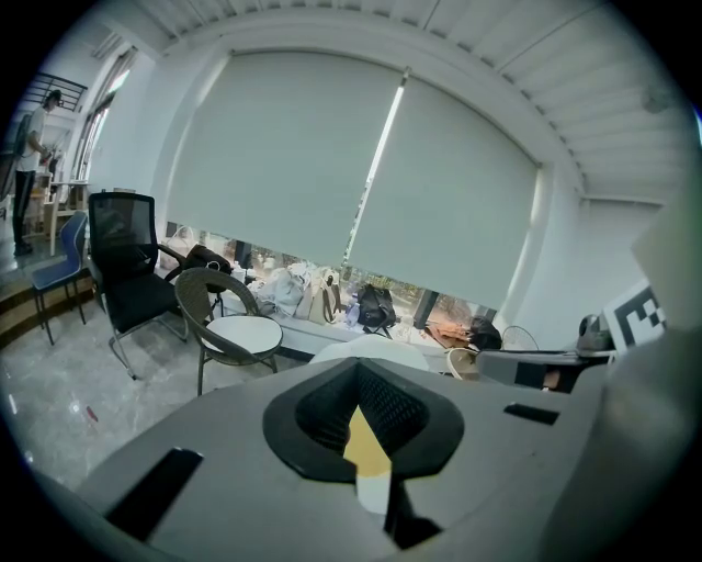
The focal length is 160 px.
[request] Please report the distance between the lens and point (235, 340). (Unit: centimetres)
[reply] 67.4 centimeters
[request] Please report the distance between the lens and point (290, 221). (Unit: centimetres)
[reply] 108.7 centimeters
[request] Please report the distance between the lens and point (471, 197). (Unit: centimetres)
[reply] 110.9 centimeters
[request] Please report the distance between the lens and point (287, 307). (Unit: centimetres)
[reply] 99.7 centimeters
